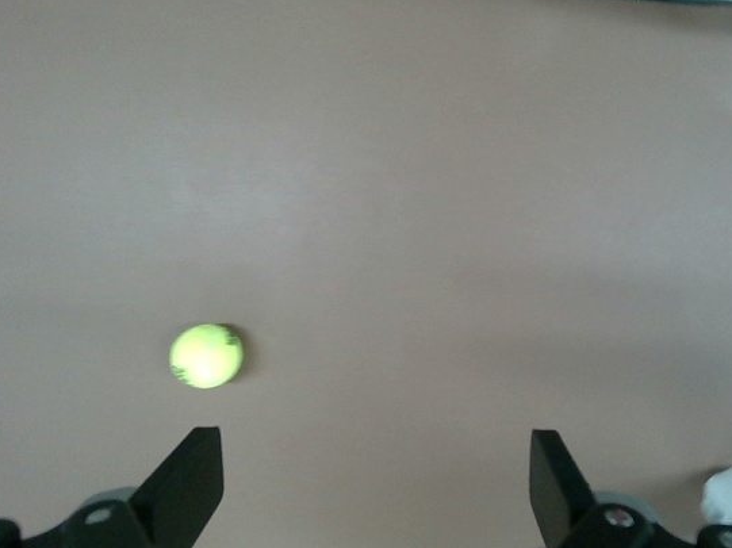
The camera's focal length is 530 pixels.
gripper approach offset of the tennis ball (centimeters): 37.4
side offset from the gripper to the tennis ball (centimeters; positive means right): -19.9
